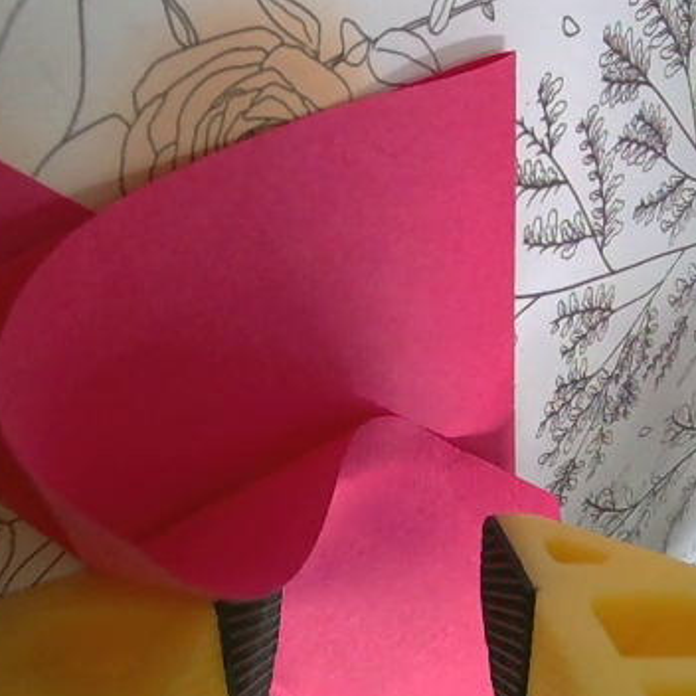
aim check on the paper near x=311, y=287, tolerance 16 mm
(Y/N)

N

